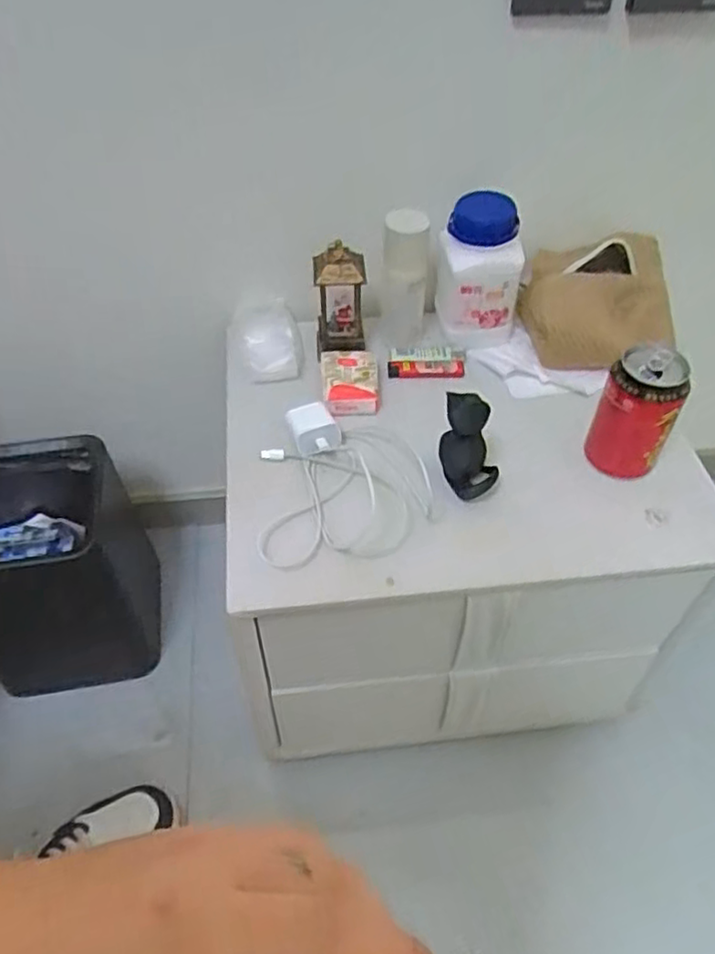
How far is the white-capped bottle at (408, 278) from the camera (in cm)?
71.5
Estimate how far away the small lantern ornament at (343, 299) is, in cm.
71.7
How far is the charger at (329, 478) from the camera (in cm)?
61.8
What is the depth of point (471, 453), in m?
0.576
